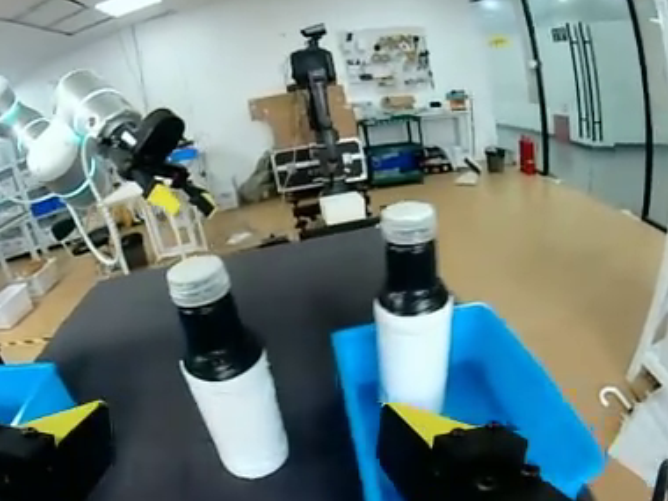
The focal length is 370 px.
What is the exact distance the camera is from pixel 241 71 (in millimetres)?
3822

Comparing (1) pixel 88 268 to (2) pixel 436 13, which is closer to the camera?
(1) pixel 88 268

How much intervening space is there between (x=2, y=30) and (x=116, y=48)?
1.578 m

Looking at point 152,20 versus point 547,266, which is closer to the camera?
point 547,266

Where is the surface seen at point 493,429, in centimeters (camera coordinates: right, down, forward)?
(4.1, 4.2, 7.8)

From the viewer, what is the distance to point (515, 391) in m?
0.300

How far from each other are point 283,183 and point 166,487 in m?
3.669

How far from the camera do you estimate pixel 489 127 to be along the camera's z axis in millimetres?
4545

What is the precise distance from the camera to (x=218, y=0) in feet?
11.325

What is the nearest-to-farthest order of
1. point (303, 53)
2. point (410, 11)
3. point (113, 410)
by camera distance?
1. point (113, 410)
2. point (303, 53)
3. point (410, 11)

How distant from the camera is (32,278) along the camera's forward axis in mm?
2405

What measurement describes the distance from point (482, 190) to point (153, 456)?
3.739 metres

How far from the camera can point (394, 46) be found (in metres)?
4.019

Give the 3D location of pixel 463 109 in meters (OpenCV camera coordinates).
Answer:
(1.693, -1.771, 4.298)

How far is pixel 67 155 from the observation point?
47.9 centimetres

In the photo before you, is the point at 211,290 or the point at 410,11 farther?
the point at 410,11

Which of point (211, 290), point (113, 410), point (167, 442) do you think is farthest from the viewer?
point (113, 410)

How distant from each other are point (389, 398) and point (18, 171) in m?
5.136

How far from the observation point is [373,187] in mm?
3965

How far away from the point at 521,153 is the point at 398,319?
4.496 metres

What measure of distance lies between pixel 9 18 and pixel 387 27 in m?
4.003

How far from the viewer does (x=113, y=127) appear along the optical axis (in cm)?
46.1

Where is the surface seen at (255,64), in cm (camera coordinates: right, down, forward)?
(-80.0, -215.5, 382.5)
